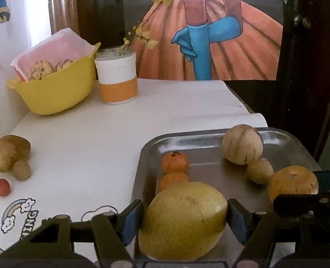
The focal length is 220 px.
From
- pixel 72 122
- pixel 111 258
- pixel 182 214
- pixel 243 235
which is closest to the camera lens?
pixel 111 258

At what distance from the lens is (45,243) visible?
2.56 inches

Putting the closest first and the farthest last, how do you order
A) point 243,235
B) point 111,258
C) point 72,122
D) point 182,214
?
1. point 111,258
2. point 243,235
3. point 182,214
4. point 72,122

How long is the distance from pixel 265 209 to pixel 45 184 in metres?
0.25

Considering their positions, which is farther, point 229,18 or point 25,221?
point 229,18

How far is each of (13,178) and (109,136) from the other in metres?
0.16

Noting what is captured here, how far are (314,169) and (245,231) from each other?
16.2cm

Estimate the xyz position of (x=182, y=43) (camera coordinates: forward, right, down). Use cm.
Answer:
(70.4, 5.7, -31.9)

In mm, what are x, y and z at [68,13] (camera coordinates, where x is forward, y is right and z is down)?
(430, -243, -300)

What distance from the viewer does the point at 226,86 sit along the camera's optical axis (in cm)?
47.6

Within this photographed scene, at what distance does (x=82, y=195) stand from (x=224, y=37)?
2.303 feet

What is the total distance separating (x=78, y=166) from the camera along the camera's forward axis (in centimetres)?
26.1

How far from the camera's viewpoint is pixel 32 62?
13.54 inches

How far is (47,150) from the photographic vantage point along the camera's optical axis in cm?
29.8

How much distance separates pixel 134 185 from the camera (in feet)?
0.70

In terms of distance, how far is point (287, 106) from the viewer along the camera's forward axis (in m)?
0.86

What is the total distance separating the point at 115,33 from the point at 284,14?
0.64m

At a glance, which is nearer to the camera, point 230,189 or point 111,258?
point 111,258

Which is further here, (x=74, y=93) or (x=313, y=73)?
(x=313, y=73)

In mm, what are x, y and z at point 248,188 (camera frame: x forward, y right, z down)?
(207, 86, 56)

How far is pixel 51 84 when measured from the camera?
33.7 cm

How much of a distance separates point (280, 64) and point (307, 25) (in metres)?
0.21

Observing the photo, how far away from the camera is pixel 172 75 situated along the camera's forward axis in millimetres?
767
